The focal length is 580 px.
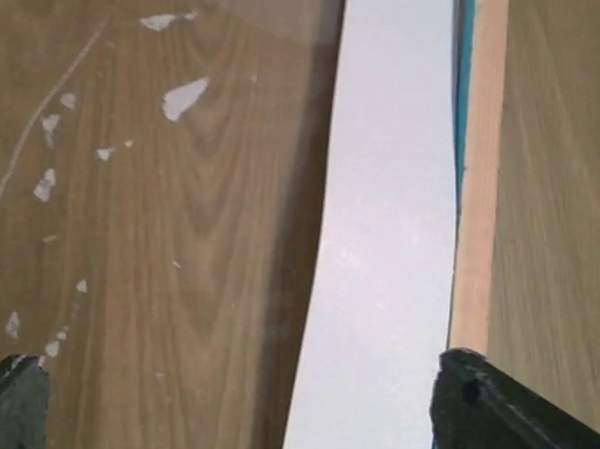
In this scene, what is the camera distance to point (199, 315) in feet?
0.686

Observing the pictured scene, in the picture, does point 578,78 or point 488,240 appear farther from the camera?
point 578,78

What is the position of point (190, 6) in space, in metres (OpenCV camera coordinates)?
(-0.044, -0.089, 0.227)

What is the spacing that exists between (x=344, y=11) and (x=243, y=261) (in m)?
0.114

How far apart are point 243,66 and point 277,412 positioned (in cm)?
13.2

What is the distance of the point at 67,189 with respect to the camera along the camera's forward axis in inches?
8.06

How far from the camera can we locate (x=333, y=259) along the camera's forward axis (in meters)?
0.218

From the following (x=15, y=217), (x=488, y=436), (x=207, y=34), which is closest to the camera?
(x=488, y=436)

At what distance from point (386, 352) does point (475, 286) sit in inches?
1.58

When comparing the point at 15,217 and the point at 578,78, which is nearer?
the point at 15,217

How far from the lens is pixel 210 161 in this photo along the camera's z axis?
0.718ft

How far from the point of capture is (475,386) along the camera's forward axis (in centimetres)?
8.2

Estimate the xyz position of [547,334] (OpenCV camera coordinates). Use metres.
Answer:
(0.095, 0.042, 0.239)

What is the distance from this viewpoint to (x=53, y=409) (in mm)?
193

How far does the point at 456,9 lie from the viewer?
246 mm

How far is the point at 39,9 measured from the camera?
0.213 m

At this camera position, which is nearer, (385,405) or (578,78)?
(385,405)

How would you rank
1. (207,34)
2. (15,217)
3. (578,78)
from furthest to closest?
(578,78), (207,34), (15,217)

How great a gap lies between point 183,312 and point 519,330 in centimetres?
13.0

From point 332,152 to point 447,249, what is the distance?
56mm

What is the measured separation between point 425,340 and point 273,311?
56 millimetres

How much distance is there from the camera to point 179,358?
0.673 ft

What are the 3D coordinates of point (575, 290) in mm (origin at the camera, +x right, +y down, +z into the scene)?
(109, 26, 245)
